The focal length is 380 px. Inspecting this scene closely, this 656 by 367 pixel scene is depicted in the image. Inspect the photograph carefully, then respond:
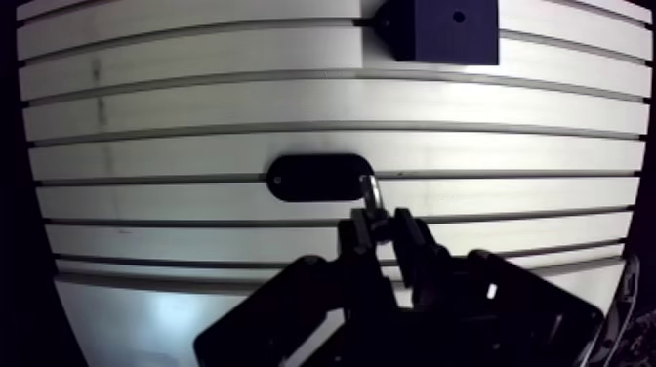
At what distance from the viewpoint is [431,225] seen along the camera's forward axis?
38.8cm

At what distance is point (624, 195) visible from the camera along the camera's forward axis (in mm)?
375

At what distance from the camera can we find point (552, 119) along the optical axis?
34.9 centimetres

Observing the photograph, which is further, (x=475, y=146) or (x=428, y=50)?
(x=475, y=146)

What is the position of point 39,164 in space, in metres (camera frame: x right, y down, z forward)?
(-0.333, -0.028, 0.366)

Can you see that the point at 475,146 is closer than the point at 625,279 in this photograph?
Yes

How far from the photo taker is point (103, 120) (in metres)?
0.351

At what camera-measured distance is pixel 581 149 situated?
0.359 metres

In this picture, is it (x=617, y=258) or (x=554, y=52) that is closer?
(x=554, y=52)

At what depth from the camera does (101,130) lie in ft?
1.162

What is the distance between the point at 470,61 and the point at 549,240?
0.873 feet

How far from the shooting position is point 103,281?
1.330ft

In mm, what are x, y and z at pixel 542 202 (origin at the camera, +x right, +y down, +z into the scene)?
(267, 18, 379)

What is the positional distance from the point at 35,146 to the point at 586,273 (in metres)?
0.729

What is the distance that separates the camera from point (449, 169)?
36.9 cm

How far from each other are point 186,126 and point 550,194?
0.409 metres

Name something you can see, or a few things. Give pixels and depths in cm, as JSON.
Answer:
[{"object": "slotted counter", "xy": [195, 108], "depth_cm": 35.0}, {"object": "dark block", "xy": [430, 40], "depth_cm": 26.4}, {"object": "black holder", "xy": [312, 178], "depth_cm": 35.8}]

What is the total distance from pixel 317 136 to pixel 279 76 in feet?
0.224
